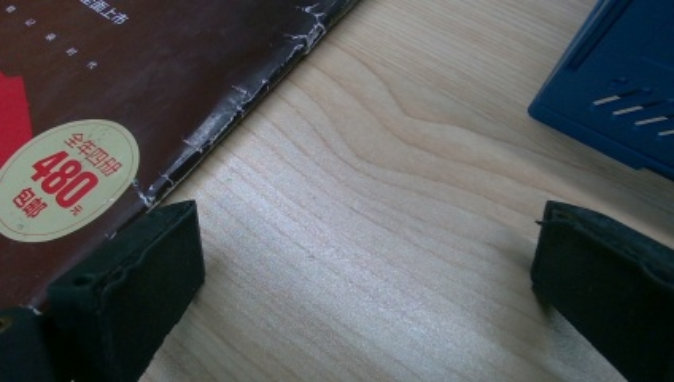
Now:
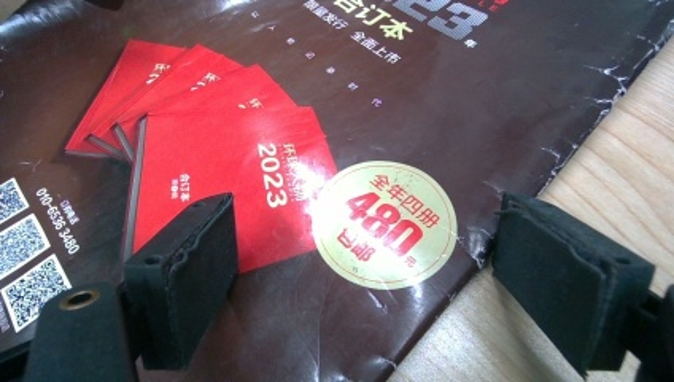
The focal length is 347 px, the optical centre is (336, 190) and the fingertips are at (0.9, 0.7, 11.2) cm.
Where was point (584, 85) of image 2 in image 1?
[286, 24]
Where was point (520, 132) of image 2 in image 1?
[220, 75]
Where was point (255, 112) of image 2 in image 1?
out of view
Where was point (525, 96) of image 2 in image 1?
[235, 40]
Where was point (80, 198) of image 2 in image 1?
out of view
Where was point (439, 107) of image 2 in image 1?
[153, 61]
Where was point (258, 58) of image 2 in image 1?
out of view
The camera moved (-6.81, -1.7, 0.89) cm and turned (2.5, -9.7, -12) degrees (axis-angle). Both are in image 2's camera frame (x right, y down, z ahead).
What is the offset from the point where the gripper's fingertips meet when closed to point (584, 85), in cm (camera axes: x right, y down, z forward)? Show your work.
In image 1: (286, 24)
Lens distortion: small
Without the rotation = (286, 24) rotated by (-2.5, 9.7, 12) degrees = (378, 42)
Disparity in x = 378 - 584 = -206 px
Pixels from centre = 378 - 336 = 42 px
Depth = (focal length * move right - pixels from centre * move ahead) / disparity = (347 * (-6.81) - 42 * 0.89) / (-206) = (-2363.07 - 37.38) / (-206) = -2400.45 / (-206) = 11.7 cm
Right of the camera: about 8.5 cm
Down from the camera: about -3.6 cm
Offset = (right, down, depth) - fingertips = (8.5, -3.6, 11.7) - (0.9, 0.7, 11.2) = (7.6, -4.3, 0.5) cm
Between the fingers? no
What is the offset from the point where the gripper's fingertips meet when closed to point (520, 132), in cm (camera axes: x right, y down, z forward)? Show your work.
In image 1: (220, 75)
Lens distortion: small
Without the rotation = (220, 75) rotated by (-2.5, 9.7, 12) degrees = (306, 81)
Disparity in x = 306 - 520 = -214 px
Pixels from centre = 306 - 336 = -30 px
Depth = (focal length * move right - pixels from centre * move ahead) / disparity = (347 * (-6.81) - (-30) * 0.89) / (-214) = (-2363.07 - (-26.7)) / (-214) = -2336.37 / (-214) = 10.9 cm
Right of the camera = (x - centre x) * depth / focal length = (520 - 336) * 10.9 / 347 = 5.8 cm
Down from the camera = (y - centre y) * depth / focal length = (132 - 190) * 10.9 / 347 = -1.8 cm
Offset = (right, down, depth) - fingertips = (5.8, -1.8, 10.9) - (0.9, 0.7, 11.2) = (4.9, -2.5, -0.3) cm
Between the fingers? no
